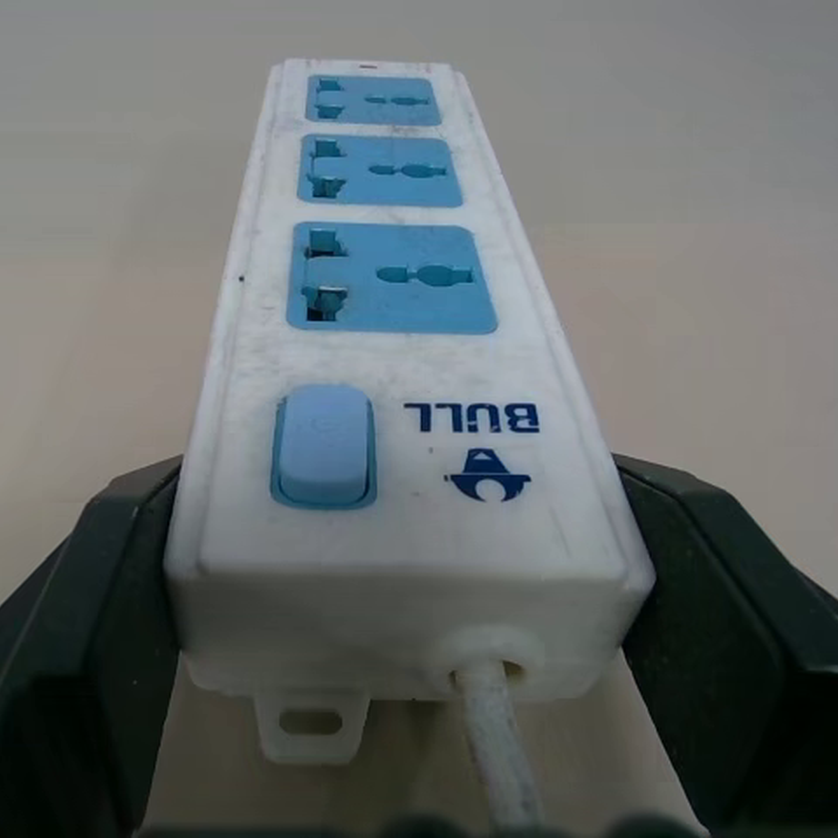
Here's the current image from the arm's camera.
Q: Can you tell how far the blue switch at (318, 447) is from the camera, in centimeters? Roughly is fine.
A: 8 cm
